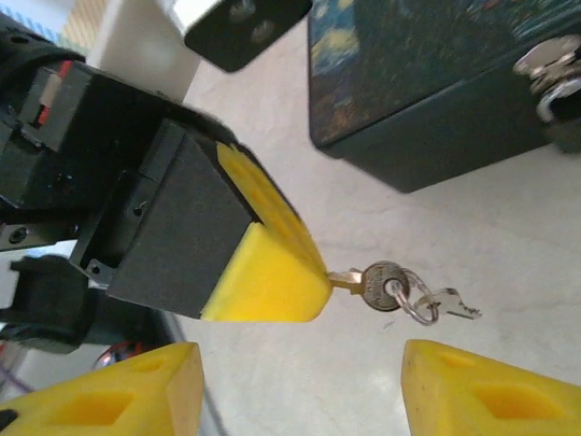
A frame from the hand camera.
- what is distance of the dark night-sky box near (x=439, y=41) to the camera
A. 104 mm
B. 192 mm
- B
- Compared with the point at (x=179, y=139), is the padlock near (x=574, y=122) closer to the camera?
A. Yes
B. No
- B
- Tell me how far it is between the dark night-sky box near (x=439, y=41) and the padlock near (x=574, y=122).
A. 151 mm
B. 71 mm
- B
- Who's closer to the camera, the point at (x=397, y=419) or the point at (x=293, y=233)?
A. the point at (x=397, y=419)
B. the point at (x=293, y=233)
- B
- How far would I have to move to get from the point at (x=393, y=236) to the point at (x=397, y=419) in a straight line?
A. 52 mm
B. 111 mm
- B
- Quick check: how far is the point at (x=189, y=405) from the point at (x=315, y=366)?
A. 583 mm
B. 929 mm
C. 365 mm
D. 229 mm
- D
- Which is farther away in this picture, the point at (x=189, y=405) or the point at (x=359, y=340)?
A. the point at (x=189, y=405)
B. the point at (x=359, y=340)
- B
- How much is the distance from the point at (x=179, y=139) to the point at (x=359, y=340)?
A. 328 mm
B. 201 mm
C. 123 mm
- B
